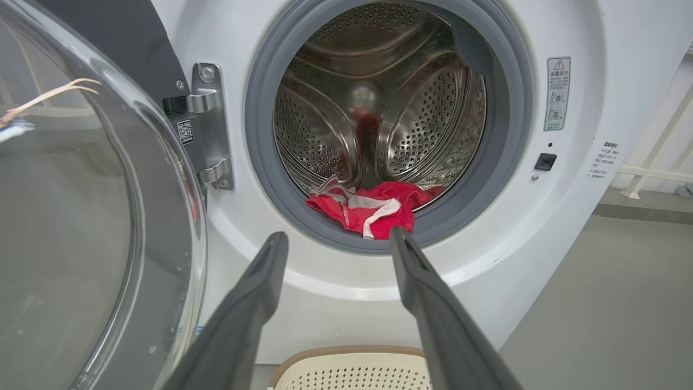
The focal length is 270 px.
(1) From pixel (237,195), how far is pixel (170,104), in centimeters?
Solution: 12.9 cm.
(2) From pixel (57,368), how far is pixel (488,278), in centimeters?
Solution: 45.0 cm.
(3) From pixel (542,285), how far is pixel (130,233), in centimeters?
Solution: 51.6 cm.
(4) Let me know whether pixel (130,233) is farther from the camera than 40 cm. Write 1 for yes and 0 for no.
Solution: 0
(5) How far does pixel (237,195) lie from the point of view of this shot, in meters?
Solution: 0.312 m.
